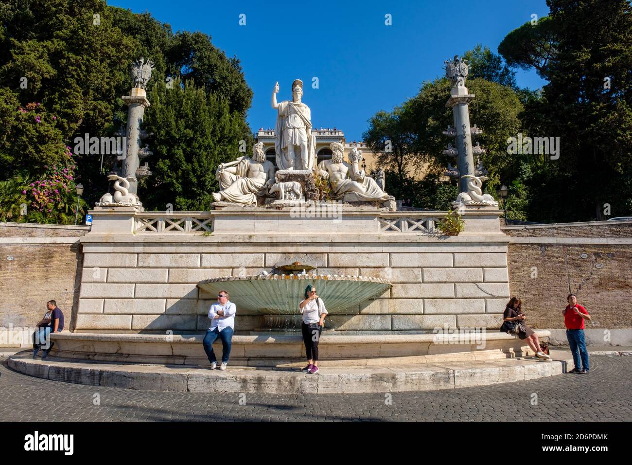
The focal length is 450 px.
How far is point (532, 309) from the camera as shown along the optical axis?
48.6 ft

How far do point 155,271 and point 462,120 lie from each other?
1770 cm

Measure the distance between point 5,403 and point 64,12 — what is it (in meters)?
29.5

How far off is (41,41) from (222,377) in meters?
29.3

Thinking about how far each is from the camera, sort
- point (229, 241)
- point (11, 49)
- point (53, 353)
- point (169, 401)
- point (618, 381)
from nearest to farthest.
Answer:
point (169, 401)
point (618, 381)
point (53, 353)
point (229, 241)
point (11, 49)

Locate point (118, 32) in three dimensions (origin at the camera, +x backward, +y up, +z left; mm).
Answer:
(-30734, 13696, 13563)

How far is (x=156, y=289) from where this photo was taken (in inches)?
538

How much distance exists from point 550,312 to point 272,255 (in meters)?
9.30

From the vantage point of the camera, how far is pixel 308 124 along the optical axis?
15.6m

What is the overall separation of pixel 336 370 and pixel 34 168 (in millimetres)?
24307

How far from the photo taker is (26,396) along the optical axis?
25.4 ft

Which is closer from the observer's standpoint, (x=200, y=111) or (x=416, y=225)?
(x=416, y=225)

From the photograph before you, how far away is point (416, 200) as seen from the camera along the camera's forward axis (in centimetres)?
3872

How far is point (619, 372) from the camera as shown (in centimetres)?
1013

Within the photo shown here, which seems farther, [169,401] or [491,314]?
[491,314]

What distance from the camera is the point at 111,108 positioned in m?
29.7

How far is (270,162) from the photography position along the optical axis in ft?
50.7

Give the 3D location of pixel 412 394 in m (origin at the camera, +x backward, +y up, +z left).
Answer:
(-7.83, -2.83, -1.70)

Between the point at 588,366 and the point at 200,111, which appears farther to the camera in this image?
the point at 200,111

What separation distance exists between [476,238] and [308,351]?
300 inches

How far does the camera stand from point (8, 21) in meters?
28.1

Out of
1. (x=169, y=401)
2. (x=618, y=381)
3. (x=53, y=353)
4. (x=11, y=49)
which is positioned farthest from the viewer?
(x=11, y=49)

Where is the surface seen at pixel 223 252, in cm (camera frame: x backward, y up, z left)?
(-1388, -63, 286)
